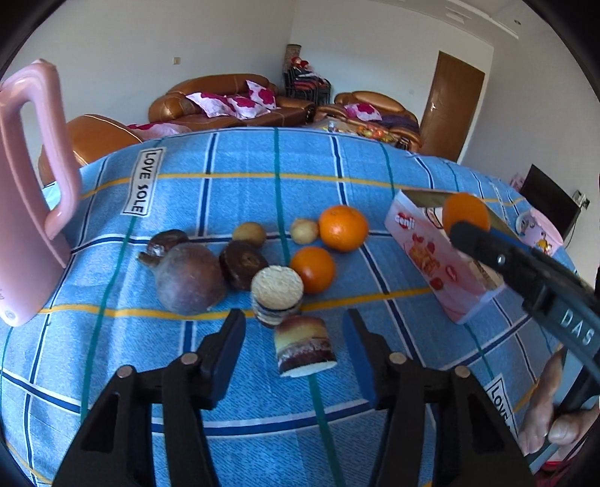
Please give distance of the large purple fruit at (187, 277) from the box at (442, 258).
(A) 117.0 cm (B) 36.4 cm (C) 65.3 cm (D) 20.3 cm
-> D
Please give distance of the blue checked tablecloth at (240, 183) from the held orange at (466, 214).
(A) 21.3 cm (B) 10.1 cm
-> A
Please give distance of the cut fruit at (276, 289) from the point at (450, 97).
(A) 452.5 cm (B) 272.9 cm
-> A
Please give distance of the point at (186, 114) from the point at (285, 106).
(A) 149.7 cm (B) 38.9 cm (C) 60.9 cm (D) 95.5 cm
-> A
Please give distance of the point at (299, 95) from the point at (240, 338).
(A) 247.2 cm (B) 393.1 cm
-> B
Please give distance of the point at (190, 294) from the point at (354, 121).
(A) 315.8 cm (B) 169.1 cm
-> A
